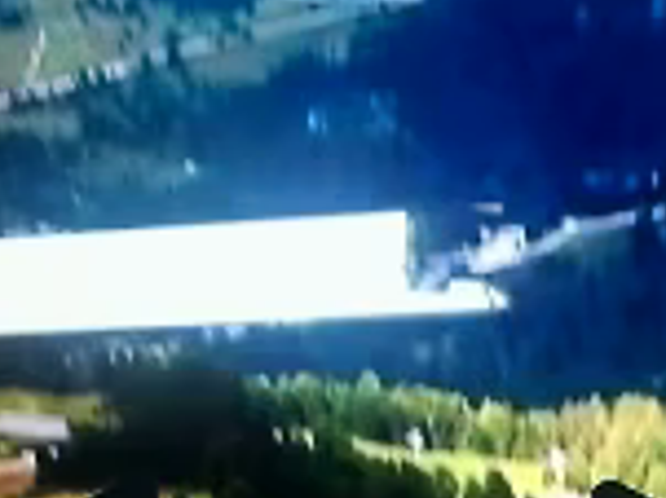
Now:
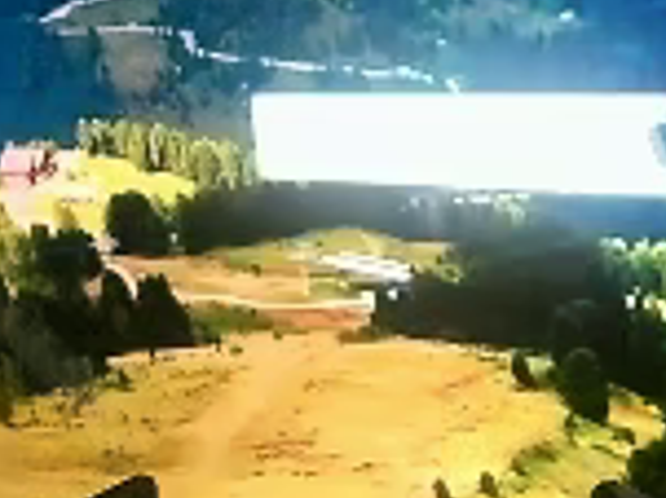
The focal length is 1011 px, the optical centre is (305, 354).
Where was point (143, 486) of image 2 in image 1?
on the gripper
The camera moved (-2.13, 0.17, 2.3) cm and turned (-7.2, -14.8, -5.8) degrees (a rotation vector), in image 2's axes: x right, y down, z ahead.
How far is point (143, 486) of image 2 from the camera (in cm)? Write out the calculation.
Match in image 1: it moves with the camera, so can't triangulate
Estimated depth ≈ 16.4 cm
